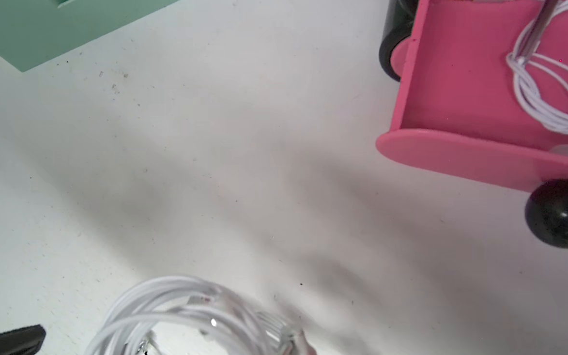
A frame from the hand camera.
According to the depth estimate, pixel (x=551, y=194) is 15.8 cm from the camera.
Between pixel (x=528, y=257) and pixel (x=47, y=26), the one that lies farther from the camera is pixel (x=47, y=26).
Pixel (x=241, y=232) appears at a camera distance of 25.4 cm.
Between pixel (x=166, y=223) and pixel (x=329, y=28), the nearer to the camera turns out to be pixel (x=166, y=223).
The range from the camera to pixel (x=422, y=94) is 19.6 cm.
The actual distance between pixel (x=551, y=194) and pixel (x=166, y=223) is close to 24.3 cm.
